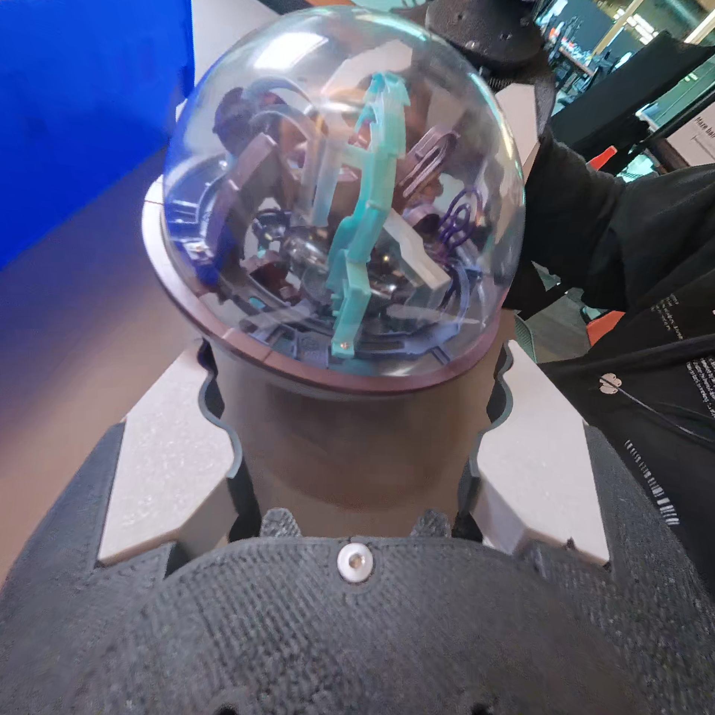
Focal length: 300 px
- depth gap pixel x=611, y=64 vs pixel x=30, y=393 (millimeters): 2942
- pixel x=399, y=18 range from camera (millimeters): 95
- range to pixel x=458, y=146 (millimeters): 91
